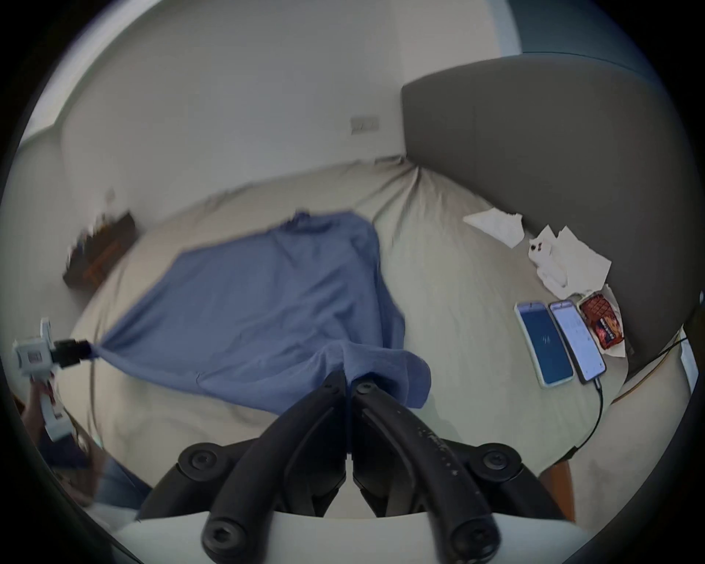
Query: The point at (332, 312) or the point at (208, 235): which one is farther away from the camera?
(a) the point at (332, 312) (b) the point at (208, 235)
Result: (b)
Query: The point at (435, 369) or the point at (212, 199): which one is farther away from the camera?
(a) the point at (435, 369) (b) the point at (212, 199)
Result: (b)
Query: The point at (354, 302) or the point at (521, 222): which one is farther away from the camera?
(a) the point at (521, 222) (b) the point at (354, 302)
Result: (a)
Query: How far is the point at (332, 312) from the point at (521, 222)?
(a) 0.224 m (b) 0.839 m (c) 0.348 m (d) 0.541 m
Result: (d)
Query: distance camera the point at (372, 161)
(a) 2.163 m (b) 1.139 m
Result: (b)
